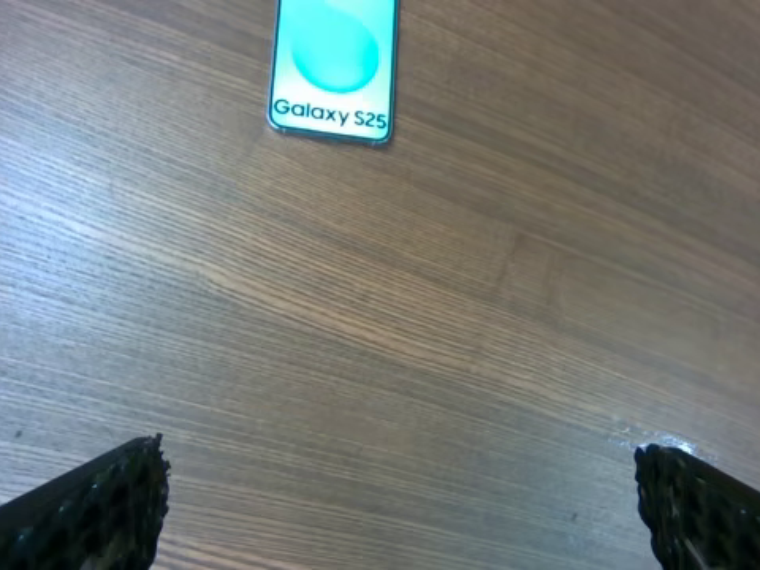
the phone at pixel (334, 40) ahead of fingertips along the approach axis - 10.1 in.
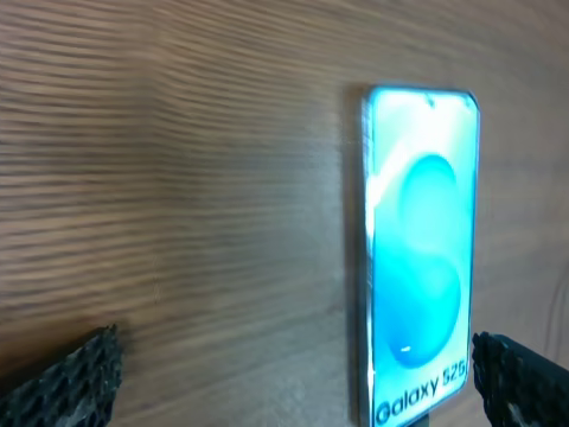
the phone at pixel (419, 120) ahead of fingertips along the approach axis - 3.3 in.
